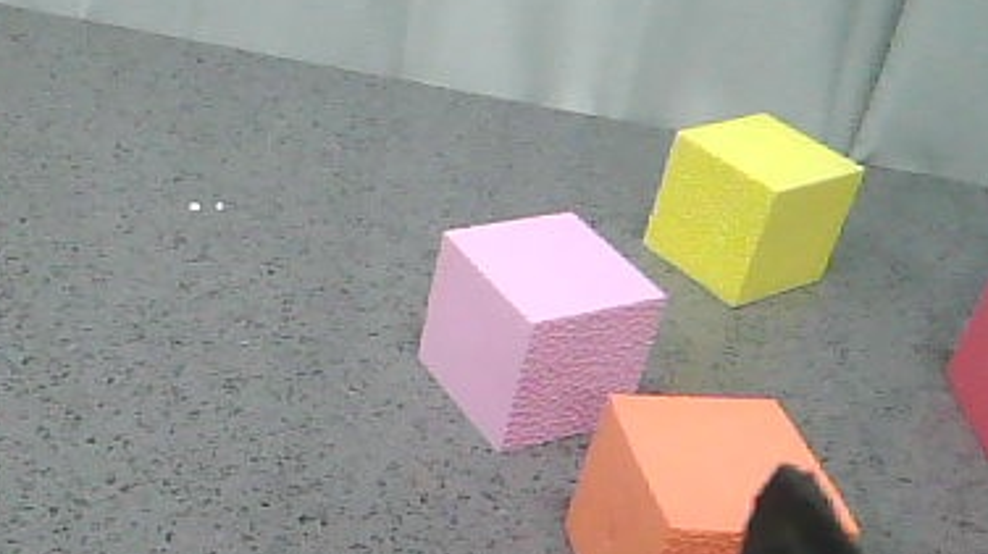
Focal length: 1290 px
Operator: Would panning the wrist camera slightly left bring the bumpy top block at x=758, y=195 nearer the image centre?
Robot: no
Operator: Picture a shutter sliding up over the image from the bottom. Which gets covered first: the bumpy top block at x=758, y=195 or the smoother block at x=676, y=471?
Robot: the smoother block
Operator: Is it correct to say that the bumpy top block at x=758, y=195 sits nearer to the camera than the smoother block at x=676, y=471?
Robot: no
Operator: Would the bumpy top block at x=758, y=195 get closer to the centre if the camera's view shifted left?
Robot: no
